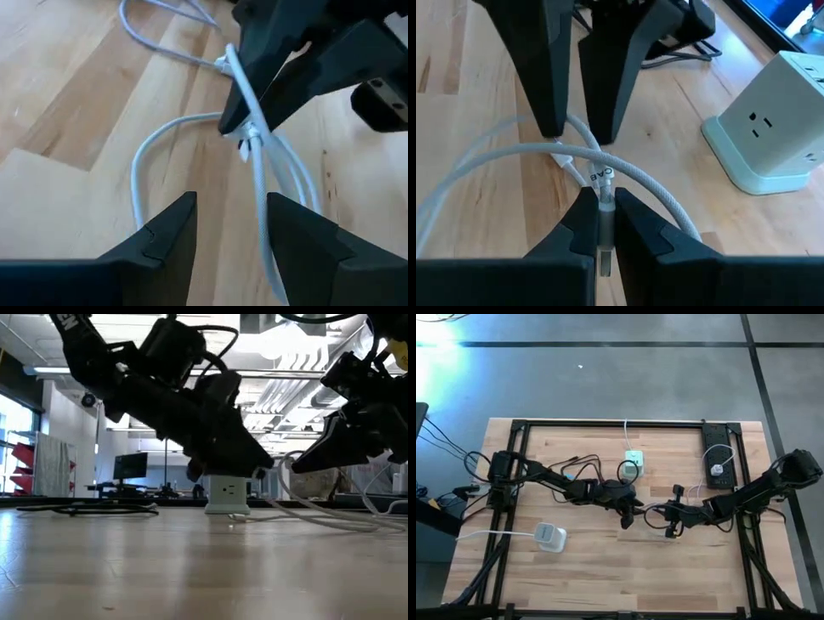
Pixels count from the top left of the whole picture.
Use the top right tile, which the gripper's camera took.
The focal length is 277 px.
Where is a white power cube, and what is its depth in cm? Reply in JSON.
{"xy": [780, 120], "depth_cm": 19.8}
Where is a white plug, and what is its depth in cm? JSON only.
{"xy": [605, 228], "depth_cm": 9.1}
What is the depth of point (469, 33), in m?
0.262
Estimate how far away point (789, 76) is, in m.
0.192
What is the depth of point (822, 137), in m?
0.186
